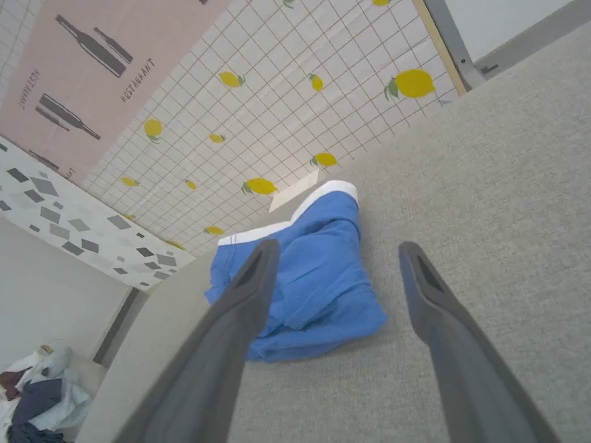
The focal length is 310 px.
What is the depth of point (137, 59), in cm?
79.5
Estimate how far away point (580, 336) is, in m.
0.139
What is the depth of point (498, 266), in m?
0.184
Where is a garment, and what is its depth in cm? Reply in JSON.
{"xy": [42, 394], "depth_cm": 113.4}
